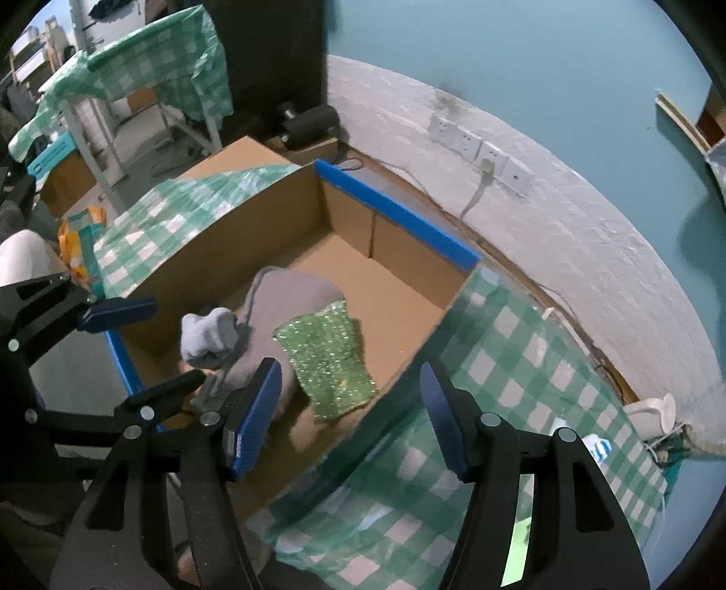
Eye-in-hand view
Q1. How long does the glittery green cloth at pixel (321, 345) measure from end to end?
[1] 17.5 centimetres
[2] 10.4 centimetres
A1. [2] 10.4 centimetres

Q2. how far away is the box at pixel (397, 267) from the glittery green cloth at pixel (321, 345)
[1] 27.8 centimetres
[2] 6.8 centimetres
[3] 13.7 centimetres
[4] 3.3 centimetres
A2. [3] 13.7 centimetres

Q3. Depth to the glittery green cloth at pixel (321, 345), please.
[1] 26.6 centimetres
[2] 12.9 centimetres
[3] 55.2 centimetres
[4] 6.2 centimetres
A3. [1] 26.6 centimetres

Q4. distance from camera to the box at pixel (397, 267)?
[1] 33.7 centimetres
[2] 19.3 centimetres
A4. [1] 33.7 centimetres

